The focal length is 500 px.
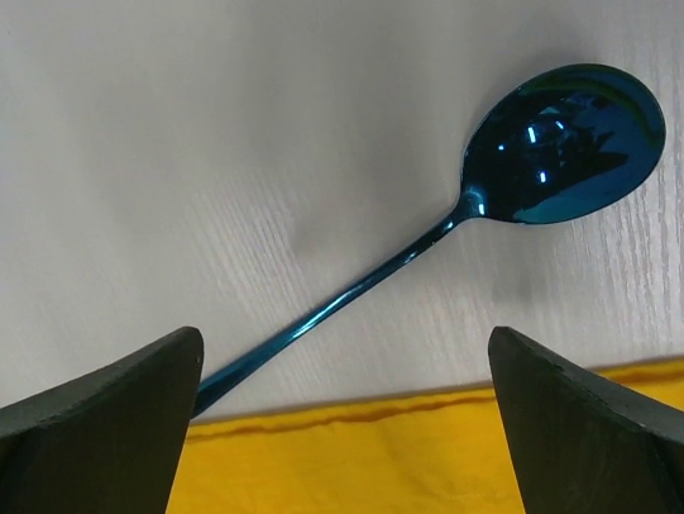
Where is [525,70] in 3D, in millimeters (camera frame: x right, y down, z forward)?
(50, -51, 135)

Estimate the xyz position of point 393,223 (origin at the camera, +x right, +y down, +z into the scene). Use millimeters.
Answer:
(17, -11, 161)

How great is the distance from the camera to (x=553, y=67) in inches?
5.23

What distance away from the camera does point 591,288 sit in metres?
0.152

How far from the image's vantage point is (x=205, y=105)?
0.163 metres

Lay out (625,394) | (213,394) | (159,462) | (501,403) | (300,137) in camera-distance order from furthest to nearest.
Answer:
(213,394) → (300,137) → (501,403) → (159,462) → (625,394)

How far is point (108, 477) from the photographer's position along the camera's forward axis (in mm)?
93

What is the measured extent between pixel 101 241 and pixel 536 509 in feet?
0.571

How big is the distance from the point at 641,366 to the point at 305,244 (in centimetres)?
11.9

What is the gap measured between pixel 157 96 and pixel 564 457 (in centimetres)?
15.7

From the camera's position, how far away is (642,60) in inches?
4.99

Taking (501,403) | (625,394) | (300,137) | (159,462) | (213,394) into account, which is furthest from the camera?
(213,394)

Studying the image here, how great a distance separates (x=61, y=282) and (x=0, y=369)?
0.236 feet

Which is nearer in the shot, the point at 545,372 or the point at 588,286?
the point at 545,372

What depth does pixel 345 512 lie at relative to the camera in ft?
0.709

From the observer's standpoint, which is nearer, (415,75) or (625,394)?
(625,394)

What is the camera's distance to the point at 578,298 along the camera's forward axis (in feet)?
0.507

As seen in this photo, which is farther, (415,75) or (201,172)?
(201,172)

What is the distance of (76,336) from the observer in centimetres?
21.9

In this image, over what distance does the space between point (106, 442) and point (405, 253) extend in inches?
4.04

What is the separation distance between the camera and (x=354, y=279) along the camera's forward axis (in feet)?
0.566

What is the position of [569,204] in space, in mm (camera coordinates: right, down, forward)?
(63, -15, 135)

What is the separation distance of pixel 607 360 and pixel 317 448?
11.8 cm
